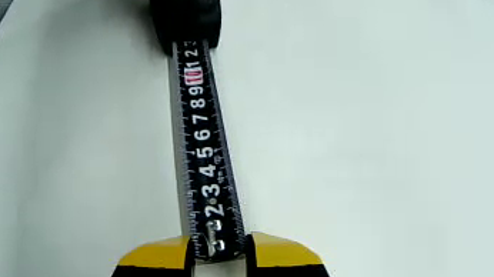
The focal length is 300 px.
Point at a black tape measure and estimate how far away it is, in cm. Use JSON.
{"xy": [207, 180], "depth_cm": 13.5}
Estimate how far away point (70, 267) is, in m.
0.12
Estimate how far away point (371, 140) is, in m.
0.16
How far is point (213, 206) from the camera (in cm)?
12.7
